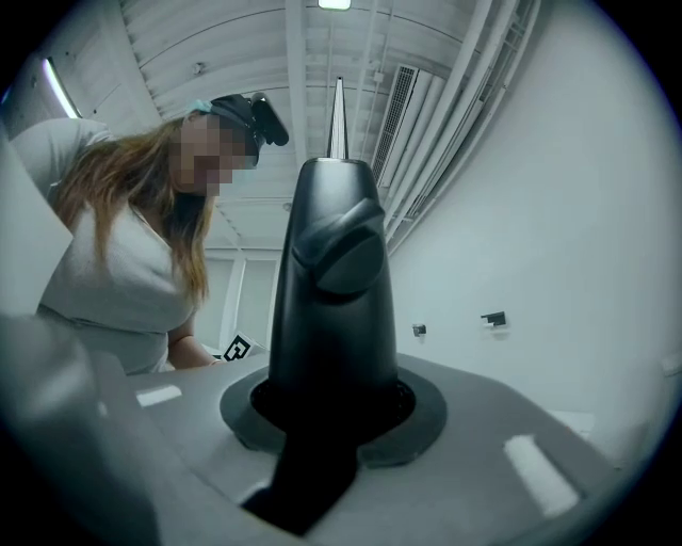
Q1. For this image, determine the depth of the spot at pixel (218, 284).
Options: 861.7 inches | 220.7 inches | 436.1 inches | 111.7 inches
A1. 111.7 inches

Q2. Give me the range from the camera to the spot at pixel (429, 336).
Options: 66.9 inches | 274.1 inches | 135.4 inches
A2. 66.9 inches

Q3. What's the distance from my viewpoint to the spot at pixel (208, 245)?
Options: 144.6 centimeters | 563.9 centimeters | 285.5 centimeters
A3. 285.5 centimeters

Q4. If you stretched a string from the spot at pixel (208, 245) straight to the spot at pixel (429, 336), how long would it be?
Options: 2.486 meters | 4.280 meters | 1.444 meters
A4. 4.280 meters

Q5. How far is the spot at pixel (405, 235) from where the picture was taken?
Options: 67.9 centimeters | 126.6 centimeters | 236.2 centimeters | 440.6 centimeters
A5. 236.2 centimeters

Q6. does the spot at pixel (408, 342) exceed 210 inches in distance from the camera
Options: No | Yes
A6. No

